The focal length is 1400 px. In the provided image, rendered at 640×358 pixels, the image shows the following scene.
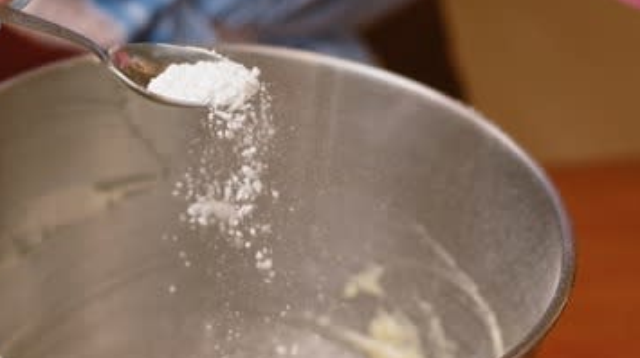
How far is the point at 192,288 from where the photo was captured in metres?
0.71

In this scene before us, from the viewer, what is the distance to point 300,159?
658mm

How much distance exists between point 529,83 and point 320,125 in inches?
66.9

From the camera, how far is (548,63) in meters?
2.37

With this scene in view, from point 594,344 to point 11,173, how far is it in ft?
1.23

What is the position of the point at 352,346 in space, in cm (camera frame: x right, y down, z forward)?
(2, 9, 72)

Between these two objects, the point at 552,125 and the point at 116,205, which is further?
the point at 552,125

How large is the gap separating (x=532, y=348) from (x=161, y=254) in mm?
250

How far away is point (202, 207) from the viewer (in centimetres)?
69

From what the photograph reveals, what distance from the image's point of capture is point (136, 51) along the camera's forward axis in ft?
2.02

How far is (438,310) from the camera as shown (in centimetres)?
70

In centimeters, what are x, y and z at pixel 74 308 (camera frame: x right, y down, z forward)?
(-12, 7, 70)

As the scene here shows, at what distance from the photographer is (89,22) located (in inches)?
34.5

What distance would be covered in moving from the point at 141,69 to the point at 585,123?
1.69m

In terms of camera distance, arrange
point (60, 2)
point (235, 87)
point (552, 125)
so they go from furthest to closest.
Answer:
point (552, 125) > point (60, 2) > point (235, 87)

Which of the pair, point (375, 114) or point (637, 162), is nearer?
point (375, 114)

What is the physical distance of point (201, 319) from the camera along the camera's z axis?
0.70 metres

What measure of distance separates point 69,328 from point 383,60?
17.4 inches

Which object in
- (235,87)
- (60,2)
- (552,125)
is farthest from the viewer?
(552,125)

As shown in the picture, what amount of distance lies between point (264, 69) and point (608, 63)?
1.83 meters

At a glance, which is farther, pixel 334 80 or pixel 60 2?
pixel 60 2

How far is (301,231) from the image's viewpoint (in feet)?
2.25

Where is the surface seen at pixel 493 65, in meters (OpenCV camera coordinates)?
(0.29, -0.19, 2.35)
